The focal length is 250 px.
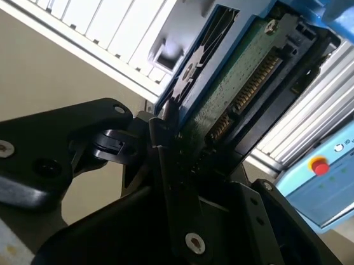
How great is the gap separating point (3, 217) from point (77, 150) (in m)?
0.04

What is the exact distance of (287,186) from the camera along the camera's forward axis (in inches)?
20.48

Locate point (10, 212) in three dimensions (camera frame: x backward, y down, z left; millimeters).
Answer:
(-62, 20, 42)

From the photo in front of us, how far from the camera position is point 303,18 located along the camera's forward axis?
0.09 meters

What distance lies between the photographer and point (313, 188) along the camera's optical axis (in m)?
0.53

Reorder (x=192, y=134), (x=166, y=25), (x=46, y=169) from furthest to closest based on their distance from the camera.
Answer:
(x=166, y=25) > (x=192, y=134) > (x=46, y=169)

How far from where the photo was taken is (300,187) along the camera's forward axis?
20.79 inches

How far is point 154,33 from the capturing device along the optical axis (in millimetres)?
406

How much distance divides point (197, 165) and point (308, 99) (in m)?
0.43

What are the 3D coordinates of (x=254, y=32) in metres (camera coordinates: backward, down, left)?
(-0.108, -0.043, -0.033)

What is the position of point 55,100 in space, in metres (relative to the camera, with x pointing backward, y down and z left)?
(-1.344, -0.169, 0.651)

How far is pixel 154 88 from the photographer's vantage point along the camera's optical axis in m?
0.45

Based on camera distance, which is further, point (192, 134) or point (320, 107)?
point (320, 107)

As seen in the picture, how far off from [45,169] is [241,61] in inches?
3.40

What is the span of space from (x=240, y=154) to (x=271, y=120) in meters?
0.02

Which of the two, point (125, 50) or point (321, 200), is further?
point (321, 200)

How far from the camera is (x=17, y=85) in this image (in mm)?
1301

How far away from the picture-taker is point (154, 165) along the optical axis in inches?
3.76

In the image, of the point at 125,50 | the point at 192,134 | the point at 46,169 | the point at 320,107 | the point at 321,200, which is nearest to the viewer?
the point at 46,169

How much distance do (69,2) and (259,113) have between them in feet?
1.30

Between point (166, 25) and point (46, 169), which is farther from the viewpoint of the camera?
point (166, 25)

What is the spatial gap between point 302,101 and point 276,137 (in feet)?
0.28

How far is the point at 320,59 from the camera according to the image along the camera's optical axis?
9.0 centimetres
